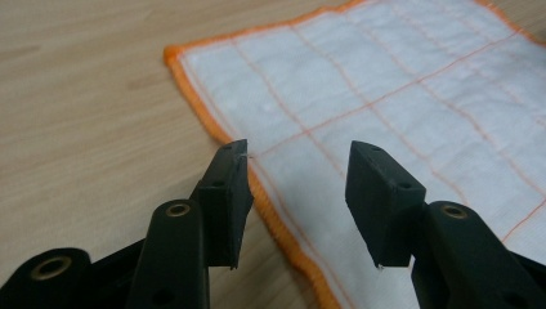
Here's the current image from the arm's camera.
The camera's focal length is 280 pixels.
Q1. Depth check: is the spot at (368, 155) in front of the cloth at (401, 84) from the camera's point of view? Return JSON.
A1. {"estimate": true}

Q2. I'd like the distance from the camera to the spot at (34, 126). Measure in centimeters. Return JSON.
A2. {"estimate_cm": 13.7}

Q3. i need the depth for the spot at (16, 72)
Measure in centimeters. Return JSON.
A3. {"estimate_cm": 15.4}

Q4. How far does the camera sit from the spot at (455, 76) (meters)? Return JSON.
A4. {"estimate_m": 0.191}

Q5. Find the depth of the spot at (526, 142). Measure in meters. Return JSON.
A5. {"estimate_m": 0.166}

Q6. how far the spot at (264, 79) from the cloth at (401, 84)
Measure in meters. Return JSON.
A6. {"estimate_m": 0.089}

